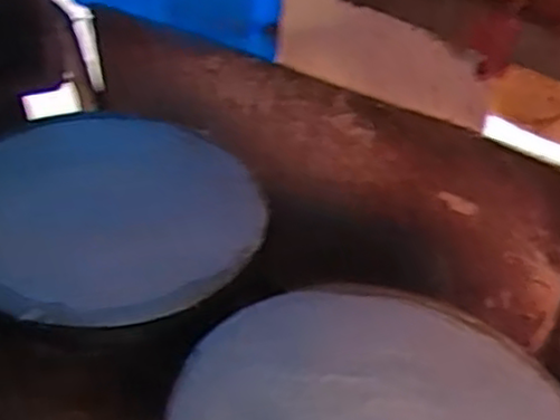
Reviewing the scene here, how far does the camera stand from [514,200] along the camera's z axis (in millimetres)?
981

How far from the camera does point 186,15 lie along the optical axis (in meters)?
1.16

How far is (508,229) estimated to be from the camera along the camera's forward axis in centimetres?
100.8

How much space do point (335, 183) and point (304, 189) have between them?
0.07 m

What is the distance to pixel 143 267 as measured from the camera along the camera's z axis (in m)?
0.83

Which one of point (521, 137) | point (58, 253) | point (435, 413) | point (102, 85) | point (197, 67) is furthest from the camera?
point (102, 85)

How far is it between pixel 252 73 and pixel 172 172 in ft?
0.84

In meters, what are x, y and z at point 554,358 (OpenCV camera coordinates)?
(0.355, 0.191, 1.034)

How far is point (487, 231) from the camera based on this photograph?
3.383ft

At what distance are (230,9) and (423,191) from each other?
1.199ft

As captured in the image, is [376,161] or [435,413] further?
[376,161]

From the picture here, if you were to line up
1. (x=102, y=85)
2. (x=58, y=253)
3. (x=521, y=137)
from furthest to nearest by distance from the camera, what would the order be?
(x=102, y=85), (x=521, y=137), (x=58, y=253)

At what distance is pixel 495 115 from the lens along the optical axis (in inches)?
37.82

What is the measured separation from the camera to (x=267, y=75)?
1113mm

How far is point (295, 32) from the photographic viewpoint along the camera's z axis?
107.4 cm

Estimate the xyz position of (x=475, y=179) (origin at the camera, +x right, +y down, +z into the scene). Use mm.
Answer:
(244, -38, 998)

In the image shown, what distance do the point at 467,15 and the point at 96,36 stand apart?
2.128 feet

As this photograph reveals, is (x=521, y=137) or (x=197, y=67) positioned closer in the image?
(x=521, y=137)

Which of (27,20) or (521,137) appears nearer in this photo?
(521,137)

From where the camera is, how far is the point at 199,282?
2.709 feet

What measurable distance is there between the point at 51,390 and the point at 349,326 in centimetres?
33.1

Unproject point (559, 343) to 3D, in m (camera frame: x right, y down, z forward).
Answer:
(0.356, 0.170, 1.019)

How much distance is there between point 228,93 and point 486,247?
42.9 cm
